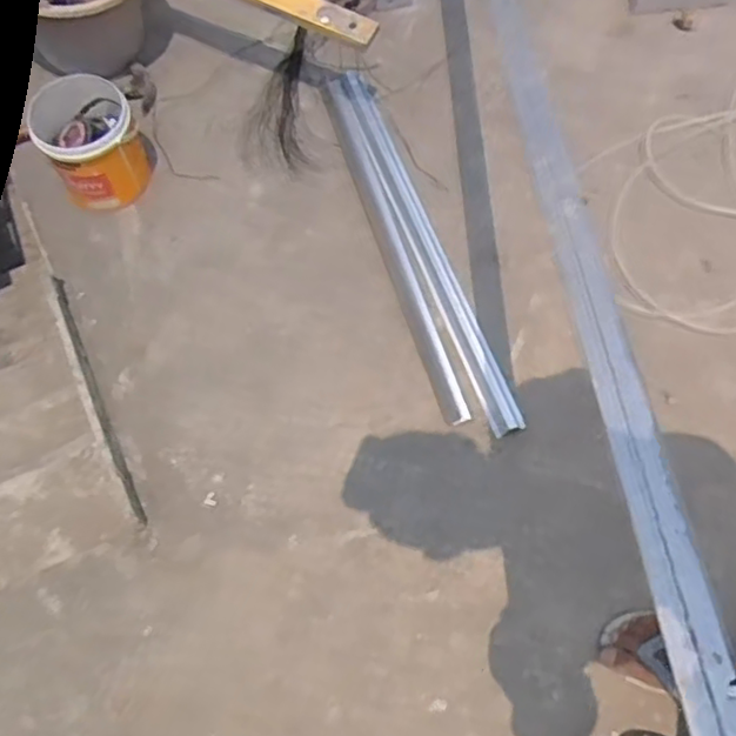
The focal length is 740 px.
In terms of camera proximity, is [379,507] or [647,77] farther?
[647,77]

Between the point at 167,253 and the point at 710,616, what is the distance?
3.365ft

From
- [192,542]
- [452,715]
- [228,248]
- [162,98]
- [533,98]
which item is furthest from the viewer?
[162,98]

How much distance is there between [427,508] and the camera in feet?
3.524

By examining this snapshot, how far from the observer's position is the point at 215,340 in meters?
1.191

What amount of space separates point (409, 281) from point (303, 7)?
48.9cm

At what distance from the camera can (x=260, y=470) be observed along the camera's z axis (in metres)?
1.096

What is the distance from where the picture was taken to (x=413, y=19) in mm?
1494

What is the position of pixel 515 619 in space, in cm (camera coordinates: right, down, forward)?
(20.0, 34.1, 101.0)

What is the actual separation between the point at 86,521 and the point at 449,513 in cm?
68.4

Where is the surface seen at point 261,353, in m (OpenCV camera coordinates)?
(-0.168, -0.023, 1.177)

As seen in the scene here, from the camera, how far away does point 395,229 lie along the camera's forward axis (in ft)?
4.158

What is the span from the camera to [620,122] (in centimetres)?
139.0

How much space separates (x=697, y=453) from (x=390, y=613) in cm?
51.8

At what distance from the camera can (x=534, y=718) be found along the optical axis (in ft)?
3.143

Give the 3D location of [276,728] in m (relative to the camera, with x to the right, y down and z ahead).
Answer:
(-0.115, 0.456, 0.942)

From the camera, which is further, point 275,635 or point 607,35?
point 607,35

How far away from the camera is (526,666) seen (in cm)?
99.7

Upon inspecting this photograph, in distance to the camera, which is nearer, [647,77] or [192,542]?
[192,542]

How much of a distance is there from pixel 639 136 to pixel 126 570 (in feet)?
3.698

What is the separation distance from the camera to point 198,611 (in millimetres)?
1016

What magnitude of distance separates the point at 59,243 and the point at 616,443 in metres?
1.024

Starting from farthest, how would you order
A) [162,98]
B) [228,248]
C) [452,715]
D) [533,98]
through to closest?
[162,98]
[228,248]
[452,715]
[533,98]
